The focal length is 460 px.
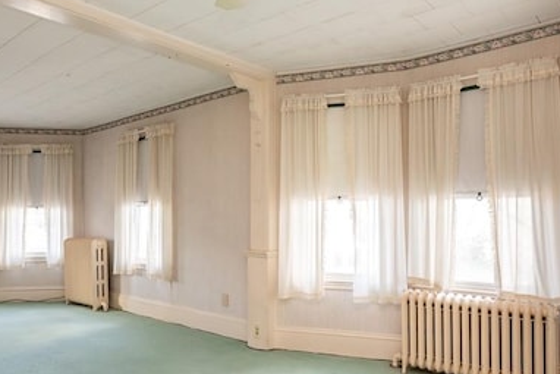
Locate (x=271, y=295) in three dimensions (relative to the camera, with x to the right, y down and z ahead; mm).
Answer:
(-85, 1046, 4347)

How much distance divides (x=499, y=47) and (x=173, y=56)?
2.48 m

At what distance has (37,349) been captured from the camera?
4.13m

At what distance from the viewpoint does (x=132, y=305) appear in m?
5.94

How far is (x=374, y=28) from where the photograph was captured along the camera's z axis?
347 centimetres

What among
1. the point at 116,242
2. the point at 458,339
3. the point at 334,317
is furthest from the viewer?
the point at 116,242

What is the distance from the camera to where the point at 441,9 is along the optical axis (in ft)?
10.5

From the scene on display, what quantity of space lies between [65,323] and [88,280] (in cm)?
99

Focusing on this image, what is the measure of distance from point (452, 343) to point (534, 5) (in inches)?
95.0

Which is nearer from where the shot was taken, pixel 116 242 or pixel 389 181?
pixel 389 181

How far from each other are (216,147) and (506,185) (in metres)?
2.89

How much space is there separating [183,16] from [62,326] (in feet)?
12.6

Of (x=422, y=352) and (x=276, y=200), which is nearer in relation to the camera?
(x=422, y=352)

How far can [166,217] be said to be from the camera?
17.9 feet

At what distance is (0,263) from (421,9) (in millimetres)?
6425

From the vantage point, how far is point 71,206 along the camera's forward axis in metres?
6.83

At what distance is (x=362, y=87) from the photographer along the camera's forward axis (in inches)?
167

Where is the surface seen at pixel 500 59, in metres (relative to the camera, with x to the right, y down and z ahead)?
(1.65, -0.95, 3.67)

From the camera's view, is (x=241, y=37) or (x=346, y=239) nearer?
(x=241, y=37)

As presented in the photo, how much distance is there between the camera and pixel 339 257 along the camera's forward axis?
427 centimetres

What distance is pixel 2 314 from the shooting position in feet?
18.4

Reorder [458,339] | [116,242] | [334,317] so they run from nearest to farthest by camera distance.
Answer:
1. [458,339]
2. [334,317]
3. [116,242]

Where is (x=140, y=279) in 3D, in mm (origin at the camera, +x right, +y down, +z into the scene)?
(-1867, 1231, 5918)
